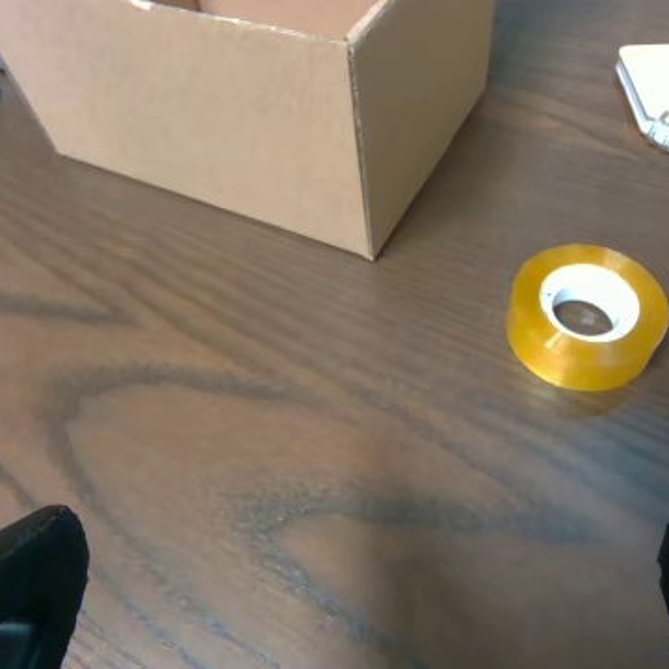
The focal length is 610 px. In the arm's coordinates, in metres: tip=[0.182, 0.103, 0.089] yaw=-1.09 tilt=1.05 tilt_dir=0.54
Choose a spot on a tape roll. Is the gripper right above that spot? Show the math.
Tape roll: at (578, 272)
Going straight down, the gripper lands at: (397, 651)
Offset right in the picture ≈ 0.073 m
Offset up in the picture ≈ 0.127 m
Picture right, in the arm's axes = (cos(yaw), sin(yaw)) = (cos(-1.09), sin(-1.09)) = (0.462, -0.887)
Picture up, in the arm's axes = (-sin(yaw), cos(yaw)) = (0.887, 0.462)
Move = offset right × picture right + offset up × picture up = 0.073 × (0.462, -0.887) + 0.127 × (0.887, 0.462) = (0.146, -0.006) m
Target = tip + move = (0.182, 0.103) + (0.146, -0.006) = (0.328, 0.097) m
Length of the move = √(0.146² + (-0.006)²) = 0.146 m
Lined up (within 0.02 m)? 0.146 ≥ 0.02, so no
